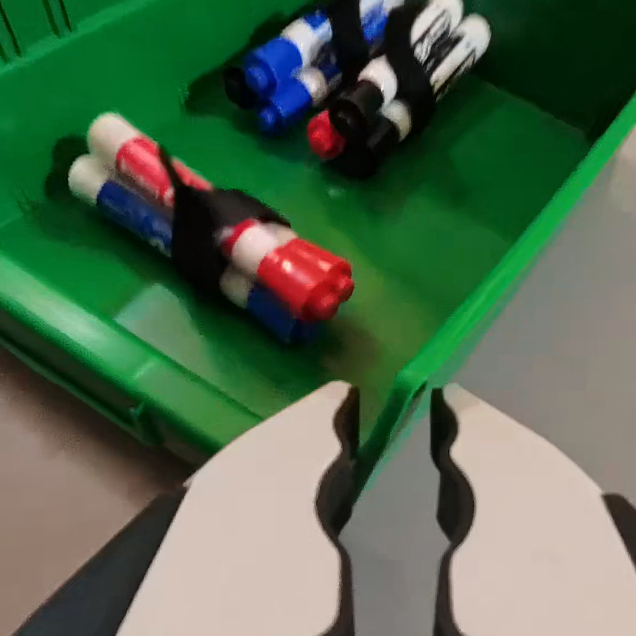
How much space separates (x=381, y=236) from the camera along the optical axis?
10.68 inches

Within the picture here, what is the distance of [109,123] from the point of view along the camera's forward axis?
25.2 cm

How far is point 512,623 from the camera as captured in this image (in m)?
0.066

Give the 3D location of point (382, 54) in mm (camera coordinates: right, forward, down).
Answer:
(33, 298, -116)

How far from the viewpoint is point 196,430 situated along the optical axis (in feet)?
0.511

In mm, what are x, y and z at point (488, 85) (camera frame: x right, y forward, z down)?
(97, 343, -123)

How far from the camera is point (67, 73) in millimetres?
263

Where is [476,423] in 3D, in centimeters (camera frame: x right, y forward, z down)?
(3.1, 10.9, 2.1)

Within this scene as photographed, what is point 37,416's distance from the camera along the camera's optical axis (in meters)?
0.217

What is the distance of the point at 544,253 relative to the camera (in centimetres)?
27.7

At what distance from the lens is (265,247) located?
215 millimetres

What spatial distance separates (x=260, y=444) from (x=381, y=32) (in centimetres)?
26.0

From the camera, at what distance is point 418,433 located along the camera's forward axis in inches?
8.44
